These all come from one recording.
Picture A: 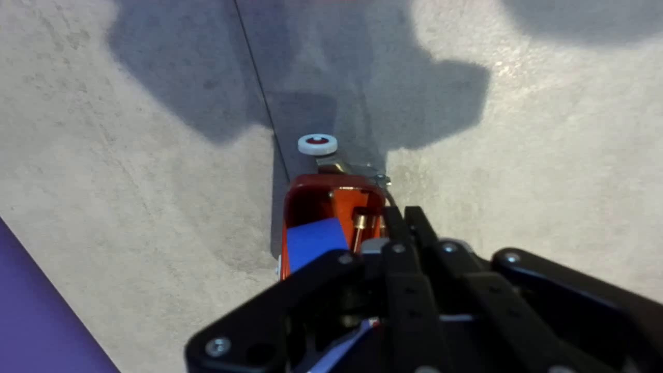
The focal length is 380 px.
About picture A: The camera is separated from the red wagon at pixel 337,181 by 6.9 inches.
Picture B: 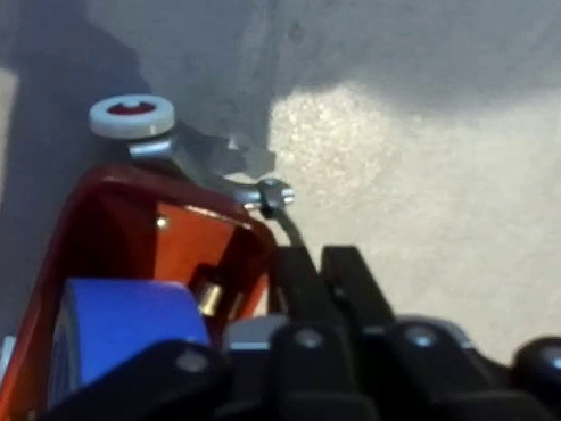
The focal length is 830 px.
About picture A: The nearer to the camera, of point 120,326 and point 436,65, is point 436,65.
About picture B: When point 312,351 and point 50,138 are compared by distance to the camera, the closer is point 312,351.
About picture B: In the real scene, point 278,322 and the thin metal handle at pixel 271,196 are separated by 3.1 inches, point to point.
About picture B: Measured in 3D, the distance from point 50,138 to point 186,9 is 1.9 inches.
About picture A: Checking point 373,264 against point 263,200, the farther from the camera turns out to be point 263,200.
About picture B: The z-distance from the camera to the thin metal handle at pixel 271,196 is 8.8 inches.
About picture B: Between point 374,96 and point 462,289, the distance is 2.6 inches.
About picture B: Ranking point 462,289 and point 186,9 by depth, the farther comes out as point 462,289.
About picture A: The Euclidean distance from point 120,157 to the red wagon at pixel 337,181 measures 6.0 inches.
